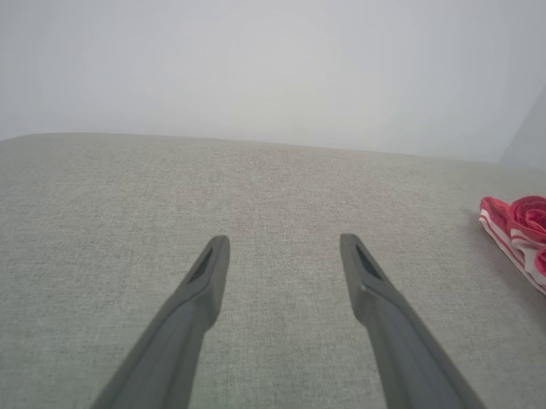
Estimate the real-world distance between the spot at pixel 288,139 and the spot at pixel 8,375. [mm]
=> My estimate is 530 mm.
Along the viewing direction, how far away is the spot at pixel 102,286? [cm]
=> Roughly 19.4 cm from the viewpoint.
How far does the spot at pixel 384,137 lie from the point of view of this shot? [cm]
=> It's about 61.0 cm away.
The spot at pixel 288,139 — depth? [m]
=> I'd estimate 0.591 m.
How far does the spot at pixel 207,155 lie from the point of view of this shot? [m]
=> That's 0.357 m.
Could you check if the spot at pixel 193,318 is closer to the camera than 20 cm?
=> Yes
